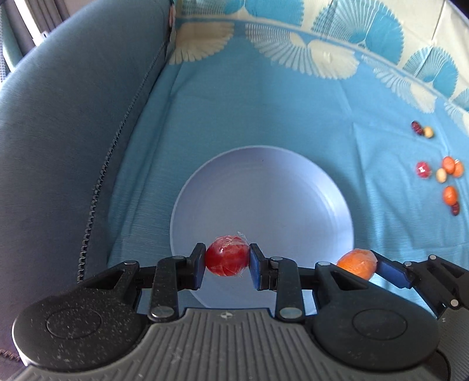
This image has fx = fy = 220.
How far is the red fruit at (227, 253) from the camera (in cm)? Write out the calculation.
Actual size ~ 2.7 cm
Edge pixels: (227, 235), (227, 276)
Size in pixels = 276 - 235 = 41 px
Depth = focal length * actual size / size in pixels = 220 * 2.7 / 41 = 14.5 cm
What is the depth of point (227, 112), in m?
0.296
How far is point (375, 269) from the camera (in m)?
0.149
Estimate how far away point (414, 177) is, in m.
0.273
